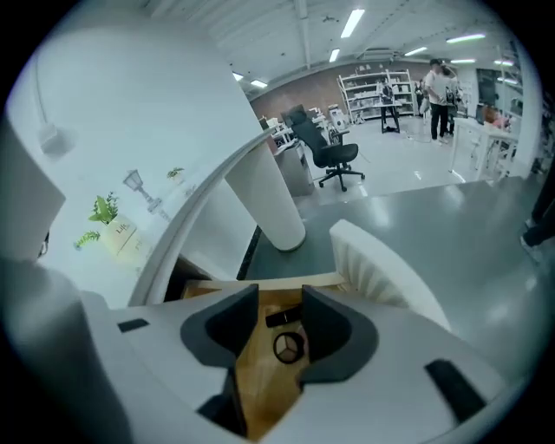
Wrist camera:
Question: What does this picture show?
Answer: A fisheye view shows a gripper over an open wooden-bottomed drawer beside a white counter, with people, shelves and an office chair in a bright room behind.

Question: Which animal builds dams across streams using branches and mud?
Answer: The beaver

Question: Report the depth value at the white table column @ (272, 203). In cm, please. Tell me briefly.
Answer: Roughly 68.6 centimetres.

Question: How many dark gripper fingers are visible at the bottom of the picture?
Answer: There are two dark gripper fingers.

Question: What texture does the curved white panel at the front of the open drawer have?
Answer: It has a ribbed texture with parallel ridges.

